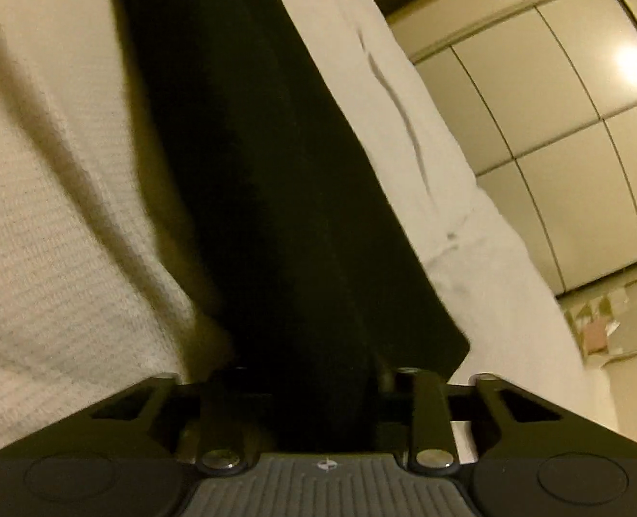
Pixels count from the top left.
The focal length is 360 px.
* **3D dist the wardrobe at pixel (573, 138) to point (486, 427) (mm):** 2188
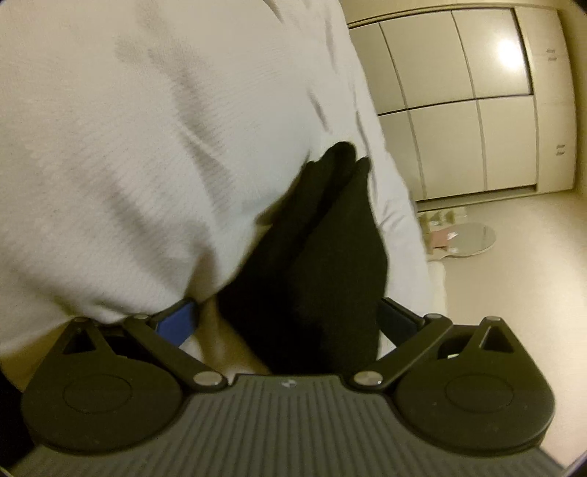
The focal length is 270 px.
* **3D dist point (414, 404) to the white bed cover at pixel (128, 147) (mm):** 127
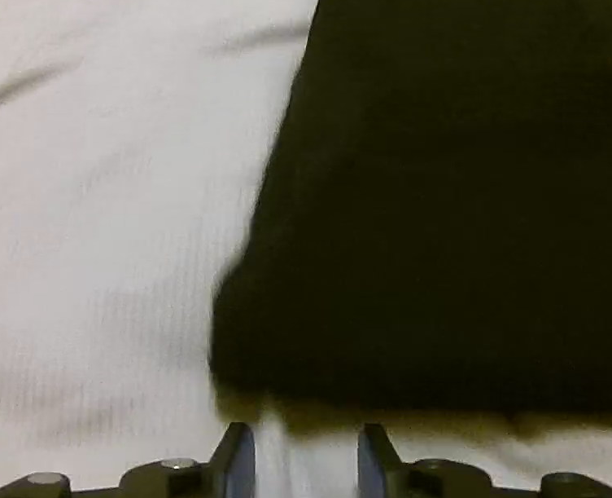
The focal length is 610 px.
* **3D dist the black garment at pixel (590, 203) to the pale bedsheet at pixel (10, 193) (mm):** 268
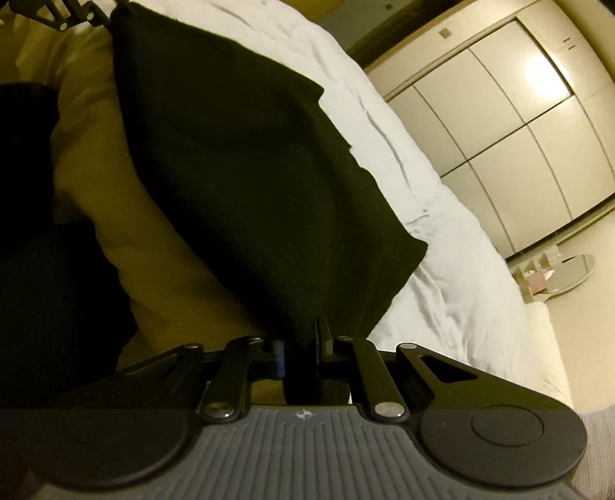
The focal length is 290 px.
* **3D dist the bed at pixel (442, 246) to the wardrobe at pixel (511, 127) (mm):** 1979
